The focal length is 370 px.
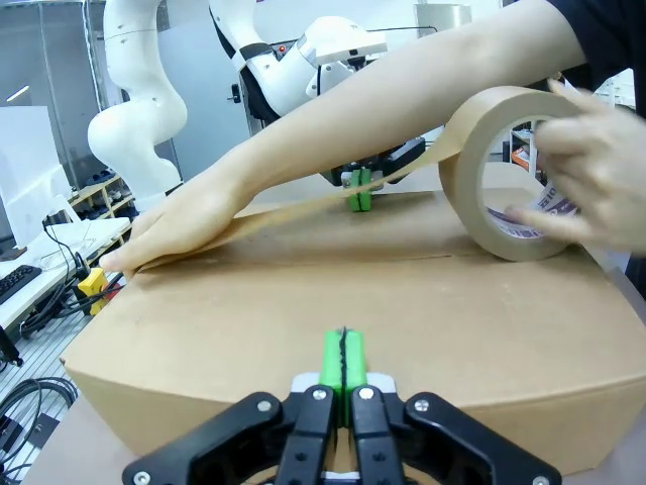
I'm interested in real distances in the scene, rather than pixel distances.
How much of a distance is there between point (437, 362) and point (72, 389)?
1.872 ft

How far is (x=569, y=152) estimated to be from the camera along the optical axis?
0.563 feet

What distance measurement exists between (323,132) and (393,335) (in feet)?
0.497

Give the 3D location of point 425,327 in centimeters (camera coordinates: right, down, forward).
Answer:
(5.3, 4.0, 18.0)

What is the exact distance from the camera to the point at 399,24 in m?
3.171

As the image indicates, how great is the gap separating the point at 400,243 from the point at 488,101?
120mm

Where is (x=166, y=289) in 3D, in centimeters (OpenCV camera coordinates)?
(-11.7, 2.8, 24.8)

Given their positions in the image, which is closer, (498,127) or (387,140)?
(498,127)

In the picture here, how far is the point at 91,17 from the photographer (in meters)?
2.415

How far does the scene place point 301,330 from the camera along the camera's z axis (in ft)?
0.634

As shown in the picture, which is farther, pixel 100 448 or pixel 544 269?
pixel 100 448

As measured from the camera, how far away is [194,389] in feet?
0.536

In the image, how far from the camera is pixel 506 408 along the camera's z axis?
13.2cm

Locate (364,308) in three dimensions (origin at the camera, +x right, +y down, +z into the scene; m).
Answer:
(0.023, 0.033, 0.203)

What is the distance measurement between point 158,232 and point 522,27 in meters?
0.327

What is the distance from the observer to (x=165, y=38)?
3.180 metres

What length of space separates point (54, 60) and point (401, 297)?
353.2cm

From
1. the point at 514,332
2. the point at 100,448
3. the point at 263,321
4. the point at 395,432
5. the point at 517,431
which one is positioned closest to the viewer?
the point at 395,432

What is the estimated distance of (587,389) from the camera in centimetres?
12.4

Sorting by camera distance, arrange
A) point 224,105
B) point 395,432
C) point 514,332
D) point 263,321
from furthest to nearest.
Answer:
1. point 224,105
2. point 263,321
3. point 514,332
4. point 395,432

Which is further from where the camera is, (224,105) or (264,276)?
(224,105)

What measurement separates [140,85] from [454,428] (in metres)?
0.740

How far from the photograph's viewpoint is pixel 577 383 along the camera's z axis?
0.128 m
